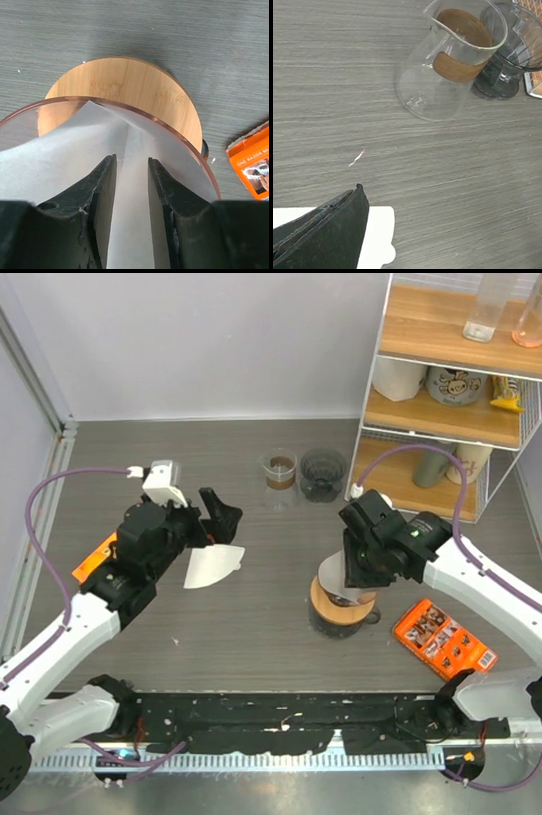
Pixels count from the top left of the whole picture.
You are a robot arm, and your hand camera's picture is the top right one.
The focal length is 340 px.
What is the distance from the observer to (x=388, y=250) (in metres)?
0.344

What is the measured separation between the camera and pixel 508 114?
1.519 feet

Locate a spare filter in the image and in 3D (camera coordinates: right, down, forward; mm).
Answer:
(375,244), at (-31, 108, 344)

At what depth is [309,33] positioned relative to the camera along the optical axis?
432 millimetres

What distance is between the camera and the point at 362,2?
0.475 m

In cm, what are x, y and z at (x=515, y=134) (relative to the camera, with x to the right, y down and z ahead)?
(14.6, -0.1, 45.2)

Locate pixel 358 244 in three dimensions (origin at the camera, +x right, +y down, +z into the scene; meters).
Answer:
(-0.019, 0.044, 0.141)

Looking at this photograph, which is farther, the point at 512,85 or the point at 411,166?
the point at 512,85

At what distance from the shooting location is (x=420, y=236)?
0.358 m

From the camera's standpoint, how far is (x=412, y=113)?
420mm

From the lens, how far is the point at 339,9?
18.10 inches

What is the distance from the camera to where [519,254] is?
0.377 metres

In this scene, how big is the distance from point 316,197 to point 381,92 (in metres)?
0.144

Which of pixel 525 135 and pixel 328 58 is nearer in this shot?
pixel 328 58

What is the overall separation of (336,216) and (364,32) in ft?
1.216

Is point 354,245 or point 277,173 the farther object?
point 277,173

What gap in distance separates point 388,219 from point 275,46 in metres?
0.226

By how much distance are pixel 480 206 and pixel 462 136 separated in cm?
9.1
